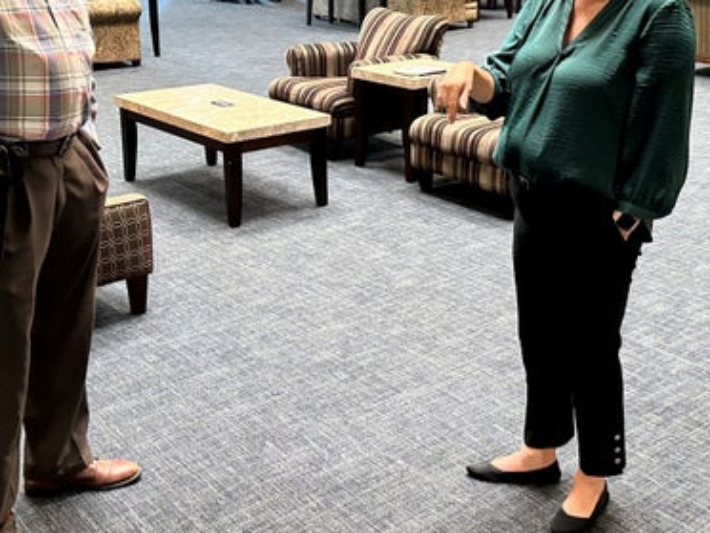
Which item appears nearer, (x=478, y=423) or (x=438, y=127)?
(x=478, y=423)

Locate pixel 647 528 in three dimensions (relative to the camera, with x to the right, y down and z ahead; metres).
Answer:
(0.70, 0.62, 2.32)

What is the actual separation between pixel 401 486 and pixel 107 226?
4.72 ft

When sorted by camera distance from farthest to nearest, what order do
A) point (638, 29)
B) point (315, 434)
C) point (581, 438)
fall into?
point (315, 434), point (581, 438), point (638, 29)

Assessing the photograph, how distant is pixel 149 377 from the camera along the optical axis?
120 inches

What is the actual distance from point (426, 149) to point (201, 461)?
8.59 ft

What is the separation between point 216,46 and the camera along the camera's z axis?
9.73m

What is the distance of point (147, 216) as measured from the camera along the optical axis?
3390 mm

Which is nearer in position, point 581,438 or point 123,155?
point 581,438

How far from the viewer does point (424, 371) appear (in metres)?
3.07

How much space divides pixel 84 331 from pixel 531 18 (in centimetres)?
125

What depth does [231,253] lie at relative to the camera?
4.11 m

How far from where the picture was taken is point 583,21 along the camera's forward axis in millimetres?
1959

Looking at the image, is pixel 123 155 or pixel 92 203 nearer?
pixel 92 203

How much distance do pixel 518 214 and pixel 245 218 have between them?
2.58 m

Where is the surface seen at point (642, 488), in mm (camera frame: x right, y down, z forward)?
(733, 563, 2480)

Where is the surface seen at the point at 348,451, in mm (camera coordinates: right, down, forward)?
(-19, 503, 2632)

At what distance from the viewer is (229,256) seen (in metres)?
4.06

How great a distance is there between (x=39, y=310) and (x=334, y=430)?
948 millimetres

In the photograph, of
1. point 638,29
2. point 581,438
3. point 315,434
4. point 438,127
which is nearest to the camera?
point 638,29

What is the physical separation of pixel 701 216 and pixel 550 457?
2428 millimetres

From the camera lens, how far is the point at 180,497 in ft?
8.00

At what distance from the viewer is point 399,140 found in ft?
19.7
